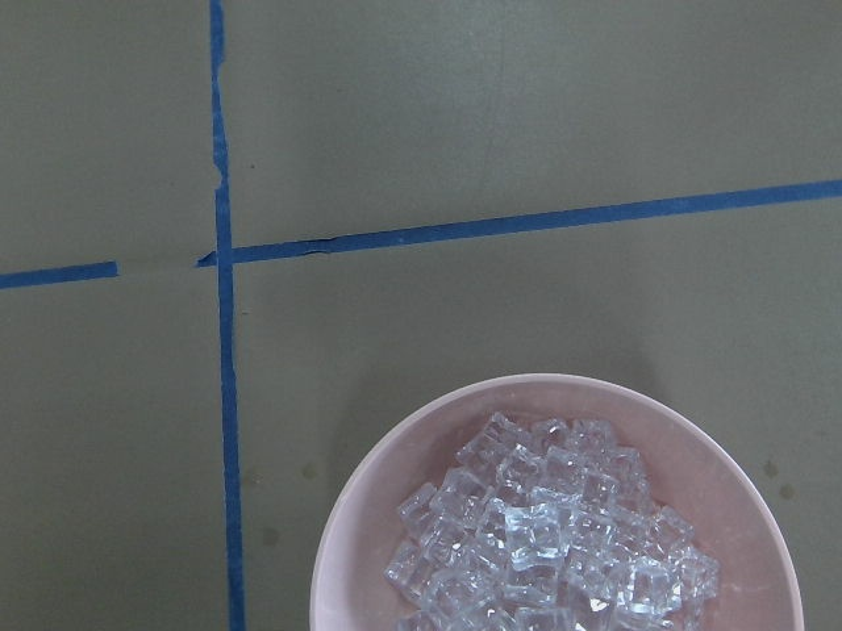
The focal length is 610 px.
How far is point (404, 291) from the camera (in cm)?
37.6
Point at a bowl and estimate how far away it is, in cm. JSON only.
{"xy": [693, 479], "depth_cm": 28.4}
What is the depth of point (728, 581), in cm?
28.7
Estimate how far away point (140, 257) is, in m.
0.40
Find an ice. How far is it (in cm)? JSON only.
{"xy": [411, 571], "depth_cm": 31.7}
